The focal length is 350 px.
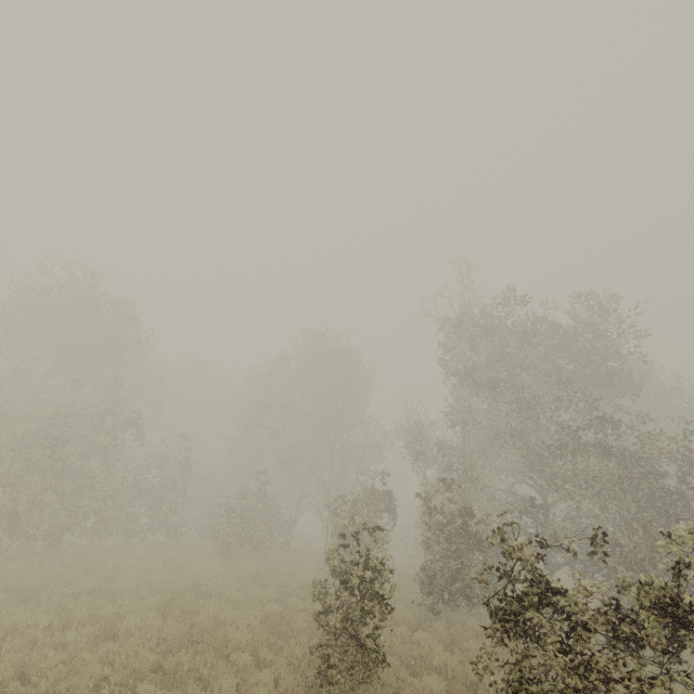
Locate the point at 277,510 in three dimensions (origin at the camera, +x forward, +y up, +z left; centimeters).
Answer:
(2339, -1100, 471)

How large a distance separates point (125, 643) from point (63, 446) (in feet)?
32.1

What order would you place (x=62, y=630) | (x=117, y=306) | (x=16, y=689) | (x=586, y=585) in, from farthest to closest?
(x=117, y=306) → (x=62, y=630) → (x=16, y=689) → (x=586, y=585)

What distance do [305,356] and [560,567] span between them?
19211mm

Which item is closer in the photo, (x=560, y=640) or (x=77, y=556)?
(x=560, y=640)

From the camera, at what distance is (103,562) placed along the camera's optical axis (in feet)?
49.9

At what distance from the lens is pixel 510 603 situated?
4773 mm

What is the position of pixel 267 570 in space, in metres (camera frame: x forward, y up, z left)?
(14.63, -9.44, 3.36)

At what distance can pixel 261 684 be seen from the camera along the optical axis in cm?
676

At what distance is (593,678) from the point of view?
4.49 metres

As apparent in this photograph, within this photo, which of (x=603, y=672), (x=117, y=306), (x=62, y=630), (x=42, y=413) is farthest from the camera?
(x=117, y=306)

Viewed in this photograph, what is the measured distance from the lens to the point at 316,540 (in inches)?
1136

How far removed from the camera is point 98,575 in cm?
1276

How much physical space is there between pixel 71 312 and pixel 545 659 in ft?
85.1

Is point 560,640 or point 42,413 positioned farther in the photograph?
point 42,413

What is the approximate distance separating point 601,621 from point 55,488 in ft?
63.4

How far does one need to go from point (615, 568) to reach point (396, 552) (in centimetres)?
1860

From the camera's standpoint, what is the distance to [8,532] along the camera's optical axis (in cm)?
1345

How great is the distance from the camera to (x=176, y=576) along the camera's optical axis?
13.6m

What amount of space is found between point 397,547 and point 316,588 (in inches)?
1089

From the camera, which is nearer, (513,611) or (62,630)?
(513,611)

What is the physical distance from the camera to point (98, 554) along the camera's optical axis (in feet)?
48.4

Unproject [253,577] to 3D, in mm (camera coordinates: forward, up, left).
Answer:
(14570, -9676, 3939)
